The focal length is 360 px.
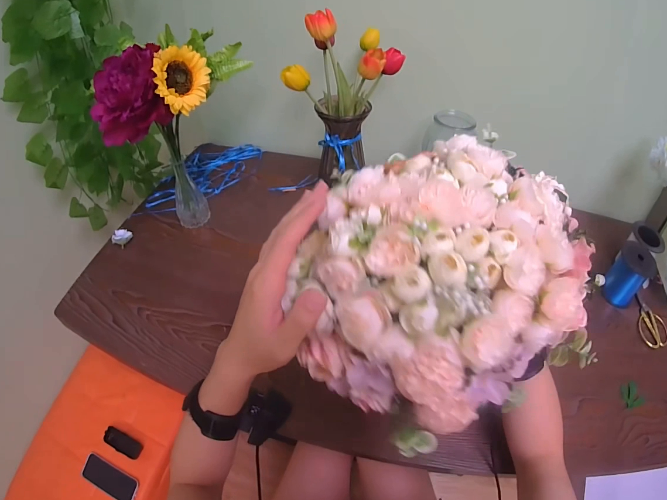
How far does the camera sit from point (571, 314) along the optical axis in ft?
0.68

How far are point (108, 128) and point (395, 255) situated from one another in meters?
0.44

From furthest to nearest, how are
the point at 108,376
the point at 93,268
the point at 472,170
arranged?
the point at 108,376 → the point at 93,268 → the point at 472,170

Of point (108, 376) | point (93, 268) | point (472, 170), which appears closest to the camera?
point (472, 170)

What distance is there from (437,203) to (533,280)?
3.35 inches

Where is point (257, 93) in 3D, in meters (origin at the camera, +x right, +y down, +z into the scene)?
(-0.207, -0.412, 0.880)

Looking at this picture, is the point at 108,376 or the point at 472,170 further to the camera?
the point at 108,376

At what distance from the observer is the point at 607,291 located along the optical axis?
52.5 centimetres

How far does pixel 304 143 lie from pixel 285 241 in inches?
26.84

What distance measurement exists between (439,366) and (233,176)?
0.69 metres

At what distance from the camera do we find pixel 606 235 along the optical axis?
64.3cm

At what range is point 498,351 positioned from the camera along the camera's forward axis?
20.3cm

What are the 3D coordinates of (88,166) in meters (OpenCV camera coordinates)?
(-0.591, -0.184, 0.701)

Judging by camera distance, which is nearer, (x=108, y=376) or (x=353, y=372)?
(x=353, y=372)

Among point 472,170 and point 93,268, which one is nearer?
point 472,170

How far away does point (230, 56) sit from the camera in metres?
0.49

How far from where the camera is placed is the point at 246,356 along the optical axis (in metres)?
0.26

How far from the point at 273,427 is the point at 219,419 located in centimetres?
5.5

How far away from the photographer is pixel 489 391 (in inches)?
9.13

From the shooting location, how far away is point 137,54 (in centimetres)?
39.4

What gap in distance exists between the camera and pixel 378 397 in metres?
0.26

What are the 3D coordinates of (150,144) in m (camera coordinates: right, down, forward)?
(-0.467, -0.256, 0.798)

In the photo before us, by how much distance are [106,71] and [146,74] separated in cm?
8.5
